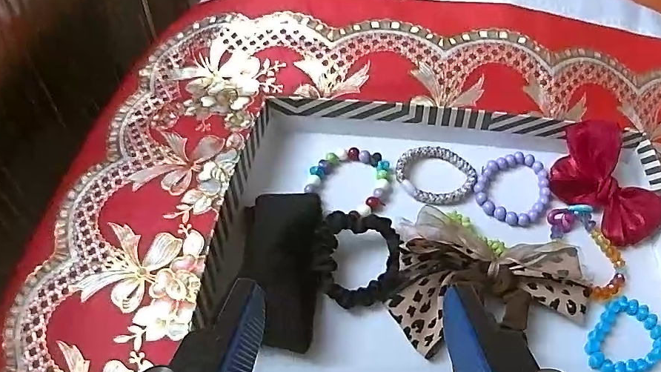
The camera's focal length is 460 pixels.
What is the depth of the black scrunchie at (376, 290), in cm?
30.0
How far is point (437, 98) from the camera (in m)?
0.404
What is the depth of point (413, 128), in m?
0.364
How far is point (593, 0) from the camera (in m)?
0.422
